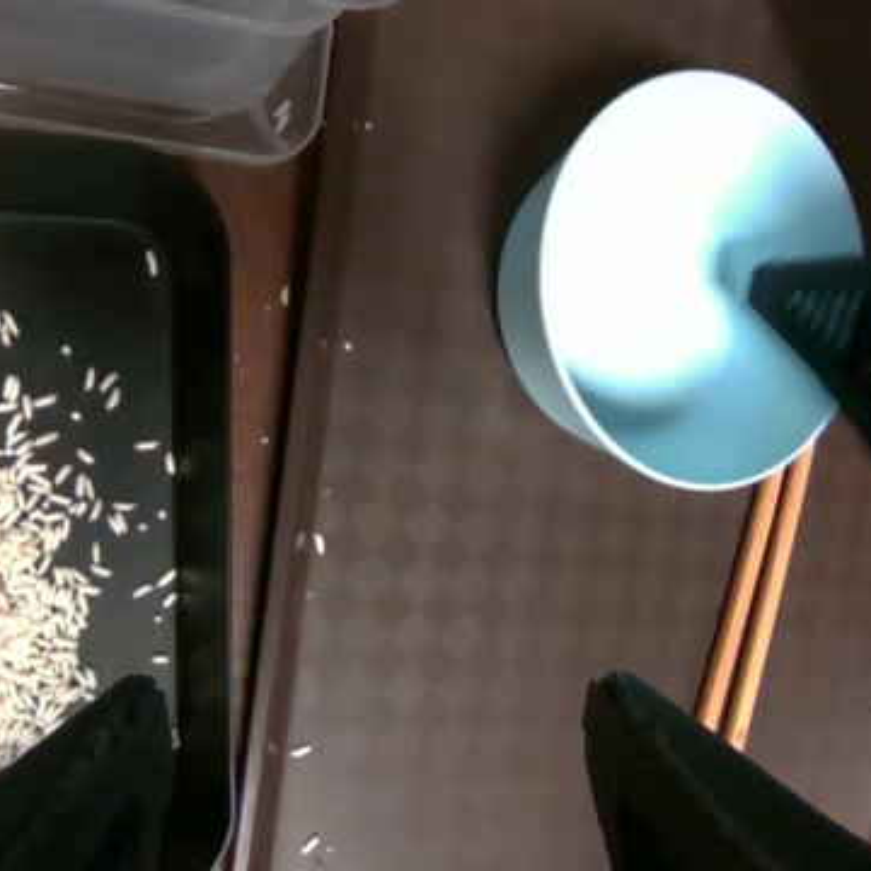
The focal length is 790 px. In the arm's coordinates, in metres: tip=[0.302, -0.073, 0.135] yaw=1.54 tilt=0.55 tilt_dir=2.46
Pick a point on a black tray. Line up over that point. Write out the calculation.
Black tray: at (83, 202)
Spot straight below the gripper: (203, 543)
Error right in the image ≈ -0.032 m
Error up in the image ≈ 0.092 m
Image right, in the arm's axes = (cos(yaw), sin(yaw)) = (cos(1.54), sin(1.54)) = (0.031, 1.000)
Image up, in the arm's axes = (-sin(yaw), cos(yaw)) = (-1.000, 0.031)
Move = error right · image right + error up · image up = -0.032 · (0.031, 1.000) + 0.092 · (-1.000, 0.031) = (-0.093, -0.029) m
Goal = tip + move = (0.302, -0.073) + (-0.093, -0.029) = (0.209, -0.102) m
Distance to move = √((-0.093)² + (-0.029)²) = 0.097 m
Lined up to begin with (within 0.02 m)? 0.097 ≥ 0.02, so no
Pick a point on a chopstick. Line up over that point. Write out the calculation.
Chopstick: at (792, 492)
Spot straight below the gripper: (203, 543)
Error right in the image ≈ 0.223 m
Error up in the image ≈ 0.009 m
Image right, in the arm's axes = (cos(yaw), sin(yaw)) = (cos(1.54), sin(1.54)) = (0.031, 1.000)
Image up, in the arm's axes = (-sin(yaw), cos(yaw)) = (-1.000, 0.031)
Move = error right · image right + error up · image up = 0.223 · (0.031, 1.000) + 0.009 · (-1.000, 0.031) = (-0.002, 0.223) m
Goal = tip + move = (0.302, -0.073) + (-0.002, 0.223) = (0.300, 0.150) m
Distance to move = √((-0.002)² + 0.223²) = 0.223 m
Lined up to begin with (within 0.02 m)? 0.223 ≥ 0.02, so no
